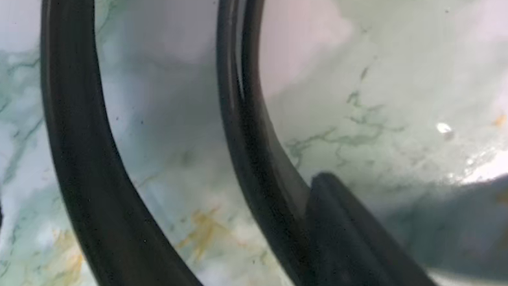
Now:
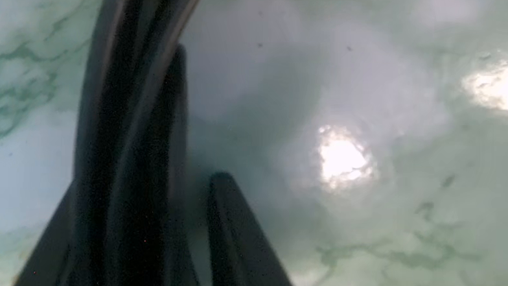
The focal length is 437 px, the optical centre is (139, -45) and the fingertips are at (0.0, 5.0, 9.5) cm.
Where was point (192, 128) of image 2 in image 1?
[176, 69]
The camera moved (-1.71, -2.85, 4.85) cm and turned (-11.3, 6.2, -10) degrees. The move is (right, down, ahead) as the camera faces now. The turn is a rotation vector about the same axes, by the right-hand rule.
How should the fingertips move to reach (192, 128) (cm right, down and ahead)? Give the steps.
Match in image 1: (176, 69)
Lens distortion: small
With the camera's turn undone = (176, 69) rotated by (11.3, -6.2, 10) degrees = (116, -19)
Shift in y = -19 - 128 = -147 px
Pixels from centre = -19 - (-45) = 26 px
Depth = (focal length * move down - pixels from centre * move ahead) / shift = (437 * (-2.85) - 26 * 4.85) / (-147) = (-1245.45 - 126.1) / (-147) = -1371.55 / (-147) = 9.3 cm
Right of the camera ≈ 1.1 cm
Down from the camera ≈ 3.5 cm
Offset = (right, down, depth) - fingertips = (1.1, 3.5, 9.3) - (0.0, 5.0, 9.5) = (1.1, -1.5, -0.2) cm
Would the fingertips close on that exact spot? maybe
